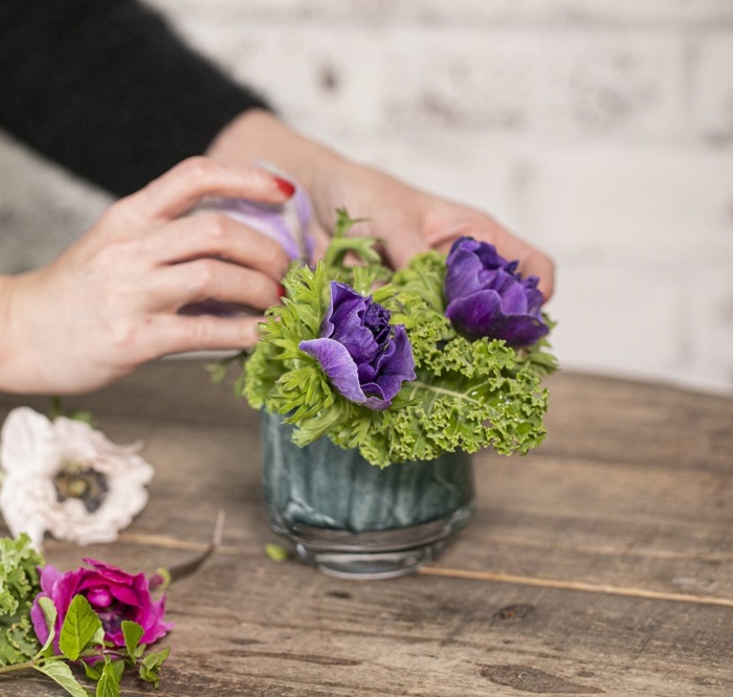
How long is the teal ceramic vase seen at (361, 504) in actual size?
100 millimetres.
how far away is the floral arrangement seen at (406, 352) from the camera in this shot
723 millimetres.
